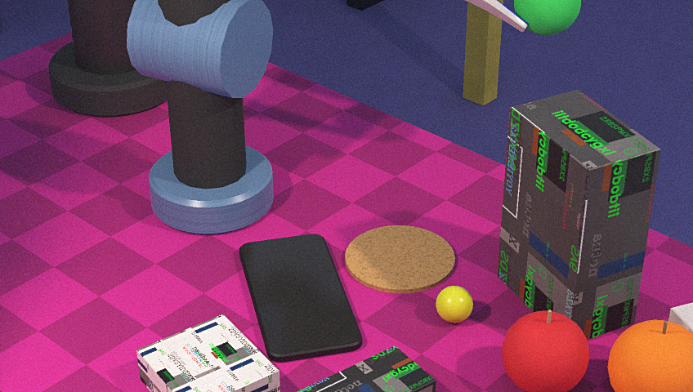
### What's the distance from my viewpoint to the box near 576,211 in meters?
Approx. 0.915 m.

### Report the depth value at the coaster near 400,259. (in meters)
Approx. 1.064 m.

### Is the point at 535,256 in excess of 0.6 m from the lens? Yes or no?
Yes.

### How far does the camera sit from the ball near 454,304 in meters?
Approx. 0.982 m.

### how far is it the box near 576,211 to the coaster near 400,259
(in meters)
Approx. 0.196 m.

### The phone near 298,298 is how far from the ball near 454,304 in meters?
Approx. 0.125 m.

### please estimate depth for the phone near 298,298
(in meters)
Approx. 1.013 m.

